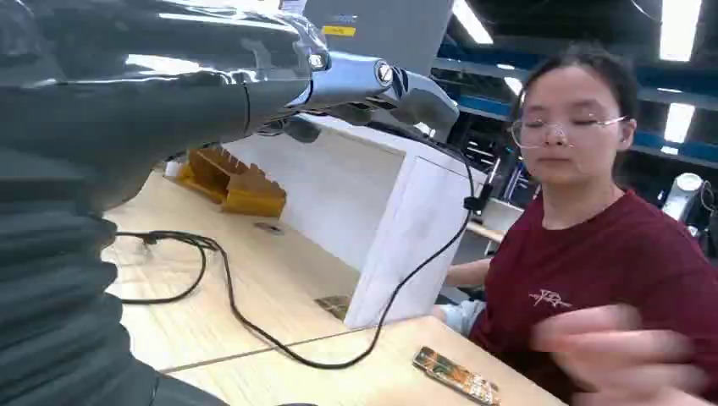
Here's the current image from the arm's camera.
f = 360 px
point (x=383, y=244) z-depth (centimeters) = 41
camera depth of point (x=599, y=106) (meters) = 0.46
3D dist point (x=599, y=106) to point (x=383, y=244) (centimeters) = 33
